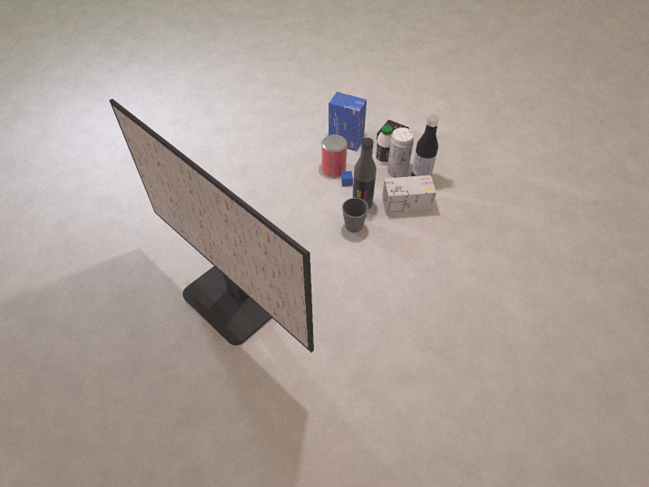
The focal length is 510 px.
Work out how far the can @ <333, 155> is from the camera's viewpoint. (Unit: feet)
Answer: 4.8
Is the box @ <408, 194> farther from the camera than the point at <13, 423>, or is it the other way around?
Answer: box @ <408, 194>
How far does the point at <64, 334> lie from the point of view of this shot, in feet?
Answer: 4.0
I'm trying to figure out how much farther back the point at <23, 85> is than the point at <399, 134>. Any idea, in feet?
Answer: 1.2
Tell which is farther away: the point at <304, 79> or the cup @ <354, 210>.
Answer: point at <304, 79>
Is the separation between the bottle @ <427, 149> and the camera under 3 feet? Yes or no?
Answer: No
